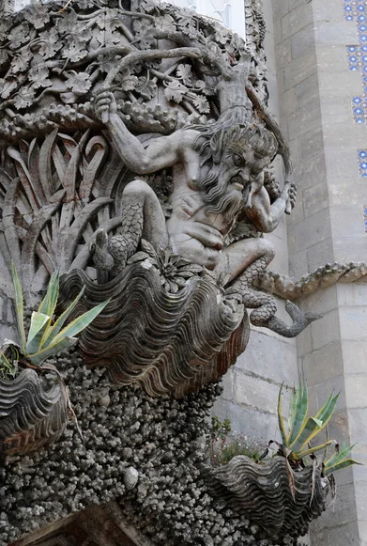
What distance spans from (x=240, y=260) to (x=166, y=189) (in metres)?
0.63

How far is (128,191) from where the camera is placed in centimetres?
602

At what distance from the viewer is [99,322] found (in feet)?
18.9

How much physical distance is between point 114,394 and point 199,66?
75.5 inches

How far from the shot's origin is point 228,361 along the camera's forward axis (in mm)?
6348

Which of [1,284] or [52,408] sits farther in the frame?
[1,284]

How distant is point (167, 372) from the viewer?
19.7ft

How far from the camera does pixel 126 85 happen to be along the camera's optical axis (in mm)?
6257

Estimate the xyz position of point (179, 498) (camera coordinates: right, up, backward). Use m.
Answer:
(-0.02, -1.17, -6.04)

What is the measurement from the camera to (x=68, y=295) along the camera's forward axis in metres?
5.88

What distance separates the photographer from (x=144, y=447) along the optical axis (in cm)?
598

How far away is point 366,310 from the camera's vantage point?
776cm

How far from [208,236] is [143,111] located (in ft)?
2.49

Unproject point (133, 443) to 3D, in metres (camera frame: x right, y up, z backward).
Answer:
(-0.25, -0.87, -5.92)

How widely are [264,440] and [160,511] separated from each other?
5.04 feet

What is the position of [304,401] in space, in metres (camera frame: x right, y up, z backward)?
(0.68, -0.73, -6.55)

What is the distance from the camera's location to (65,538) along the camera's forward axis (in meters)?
6.17

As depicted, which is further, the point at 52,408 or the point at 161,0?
the point at 161,0

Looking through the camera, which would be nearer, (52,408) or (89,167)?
(52,408)

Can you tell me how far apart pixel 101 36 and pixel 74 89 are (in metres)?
0.39

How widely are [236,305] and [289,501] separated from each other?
108cm
